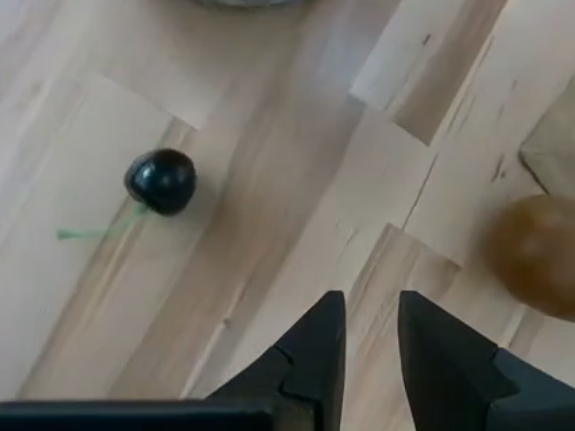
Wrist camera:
The physical width of the dark cherry comes out to 2.3 cm.
Of the dark cherry and the brown ball, the lower depth value goes to the dark cherry.
Going straight from the brown ball at pixel (567, 256) to the dark cherry at pixel (161, 183) covers 16.3 cm.
